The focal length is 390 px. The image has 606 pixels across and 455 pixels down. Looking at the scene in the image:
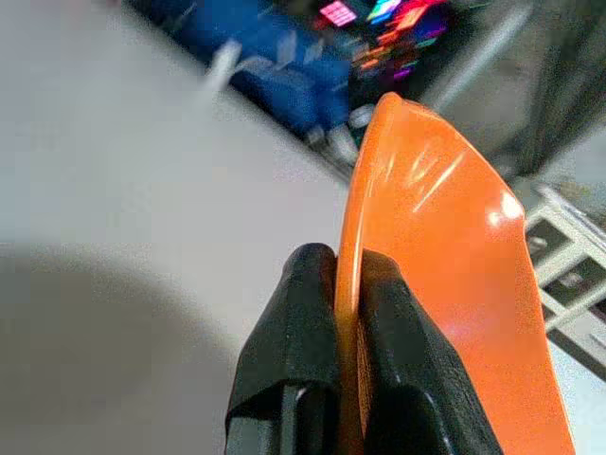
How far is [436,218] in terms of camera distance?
0.169 metres

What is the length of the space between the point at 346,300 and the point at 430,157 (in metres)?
0.095

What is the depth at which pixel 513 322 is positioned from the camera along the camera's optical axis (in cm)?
19.6

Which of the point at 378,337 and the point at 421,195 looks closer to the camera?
the point at 378,337

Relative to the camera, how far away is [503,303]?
19.7 cm

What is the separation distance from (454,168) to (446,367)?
0.116m

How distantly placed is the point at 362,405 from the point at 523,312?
0.167 meters

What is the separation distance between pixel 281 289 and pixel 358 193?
1.06 inches

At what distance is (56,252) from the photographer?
0.221 metres

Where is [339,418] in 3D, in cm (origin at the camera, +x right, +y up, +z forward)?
(0.6, -3.1, 6.2)

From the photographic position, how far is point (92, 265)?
9.06 inches

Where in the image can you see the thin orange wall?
(445, 265)

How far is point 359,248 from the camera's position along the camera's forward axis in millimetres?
77

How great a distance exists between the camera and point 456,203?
0.568ft

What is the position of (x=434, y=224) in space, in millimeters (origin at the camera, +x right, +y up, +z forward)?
(57, 1, 170)

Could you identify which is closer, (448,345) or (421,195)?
(448,345)

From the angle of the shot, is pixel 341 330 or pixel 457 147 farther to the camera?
pixel 457 147

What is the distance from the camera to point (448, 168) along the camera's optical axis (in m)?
0.159
